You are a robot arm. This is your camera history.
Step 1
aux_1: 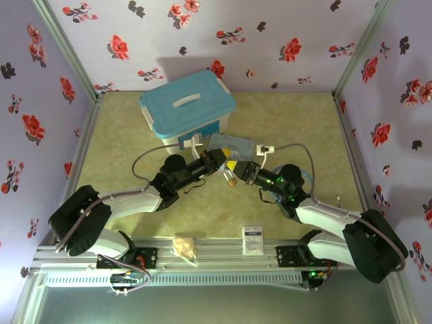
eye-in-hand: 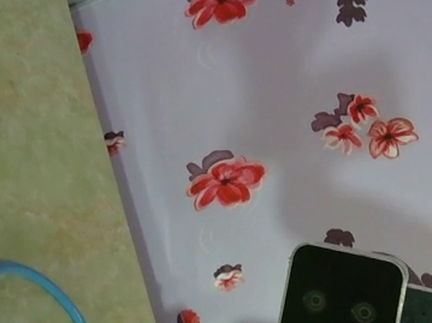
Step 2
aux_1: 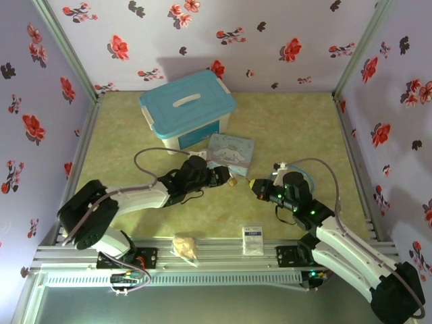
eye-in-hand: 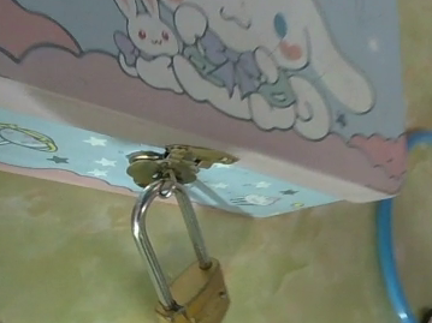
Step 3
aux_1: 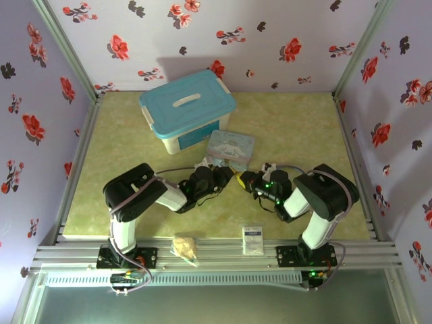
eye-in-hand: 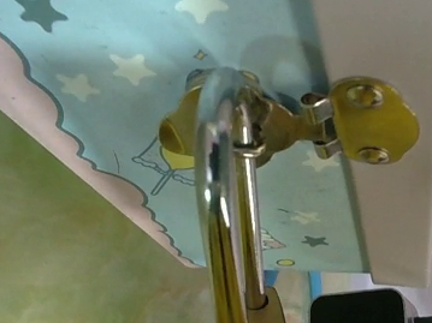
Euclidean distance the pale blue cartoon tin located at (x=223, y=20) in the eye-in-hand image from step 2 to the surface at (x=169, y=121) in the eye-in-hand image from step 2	1.5 inches
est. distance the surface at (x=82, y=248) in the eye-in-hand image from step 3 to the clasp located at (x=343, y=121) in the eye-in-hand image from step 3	3.3 inches
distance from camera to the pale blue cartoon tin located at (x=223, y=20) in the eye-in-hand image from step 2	5.3 inches
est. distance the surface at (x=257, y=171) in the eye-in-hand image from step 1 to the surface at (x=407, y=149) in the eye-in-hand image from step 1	8.4 inches
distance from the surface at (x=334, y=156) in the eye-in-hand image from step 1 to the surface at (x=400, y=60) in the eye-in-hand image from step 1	6.5 inches
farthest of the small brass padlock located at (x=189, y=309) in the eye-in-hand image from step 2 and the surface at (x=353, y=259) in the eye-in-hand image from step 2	the surface at (x=353, y=259) in the eye-in-hand image from step 2
